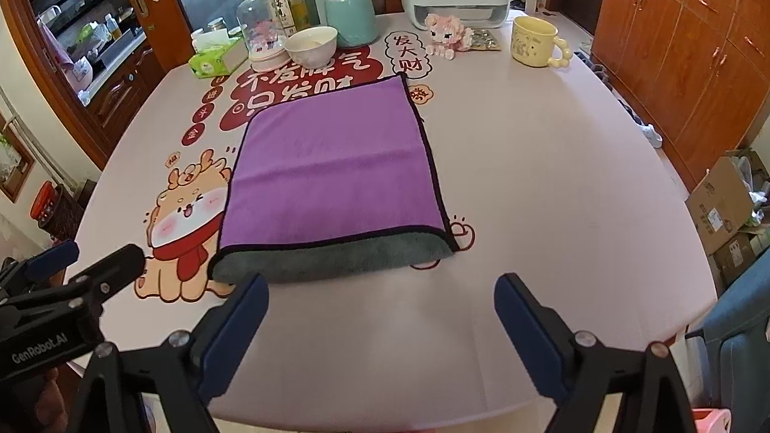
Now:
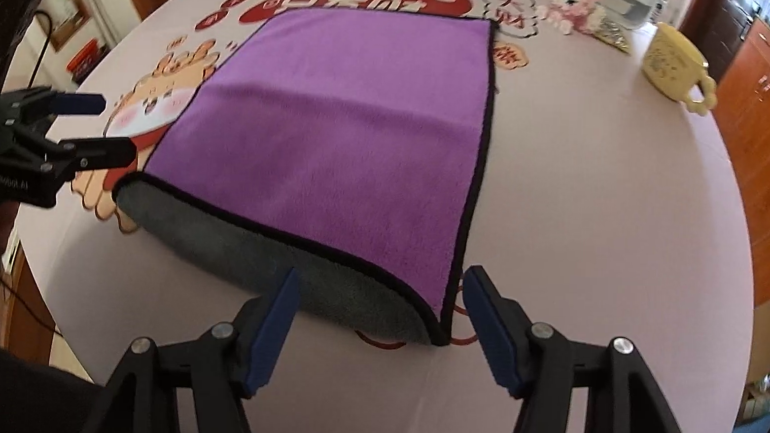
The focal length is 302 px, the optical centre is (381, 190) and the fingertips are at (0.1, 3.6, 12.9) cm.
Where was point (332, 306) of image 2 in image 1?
[395, 257]
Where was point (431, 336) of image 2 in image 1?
[449, 245]
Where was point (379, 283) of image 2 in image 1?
[413, 233]
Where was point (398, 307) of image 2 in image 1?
[427, 239]
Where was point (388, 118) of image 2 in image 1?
[373, 159]
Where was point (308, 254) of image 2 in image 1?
[371, 237]
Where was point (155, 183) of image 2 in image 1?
[244, 248]
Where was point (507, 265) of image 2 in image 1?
[467, 203]
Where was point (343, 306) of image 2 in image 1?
[401, 254]
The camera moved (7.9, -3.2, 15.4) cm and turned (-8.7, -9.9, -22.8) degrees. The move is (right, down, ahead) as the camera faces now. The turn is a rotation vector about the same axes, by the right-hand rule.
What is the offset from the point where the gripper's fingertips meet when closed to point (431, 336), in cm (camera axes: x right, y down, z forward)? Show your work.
In image 1: (449, 245)
Lens distortion: too large to triangulate
Estimated depth ≈ 14.3 cm
Right of the camera ≈ 2.6 cm
Down from the camera ≈ 7.6 cm
From the fingertips = (right, down, depth) - fingertips = (2.6, 7.6, 14.3) - (0.1, 3.6, 12.9) = (2.5, 4.0, 1.4) cm
Between the fingers? no
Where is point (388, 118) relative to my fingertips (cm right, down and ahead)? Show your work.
In image 1: (373, 159)
Lens distortion: small
Corrected for the turn = (373, 159) rotated by (8.7, 9.9, 22.8) degrees = (447, 122)
Disparity in x = 447 - 388 = 59 px
Pixels from centre = 447 - 381 = 66 px
Depth = (focal length * move right - pixels from centre * move ahead) / disparity = (302 * 7.9 - 66 * 15.4) / 59 = (2385.8 - 1016.4) / 59 = 1369.4 / 59 = 23.2 cm
Right of the camera ≈ 0.5 cm
Down from the camera ≈ -5.7 cm
From the fingertips = (right, down, depth) - fingertips = (0.5, -5.7, 23.2) - (0.1, 3.6, 12.9) = (0.4, -9.3, 10.3) cm
Between the fingers? no
